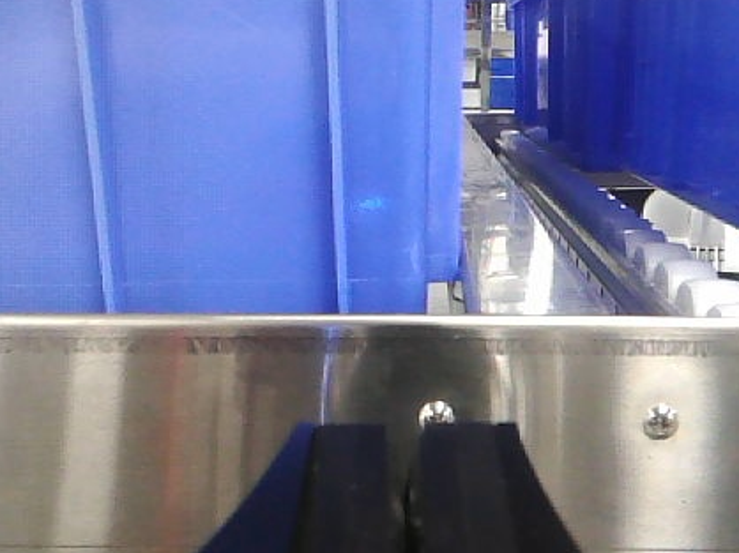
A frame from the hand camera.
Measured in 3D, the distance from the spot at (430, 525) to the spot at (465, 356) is 15.5 centimeters.
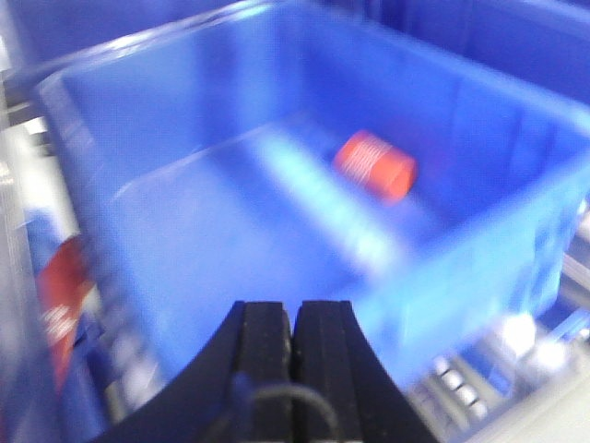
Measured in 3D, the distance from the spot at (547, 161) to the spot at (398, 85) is 16.7 centimeters.
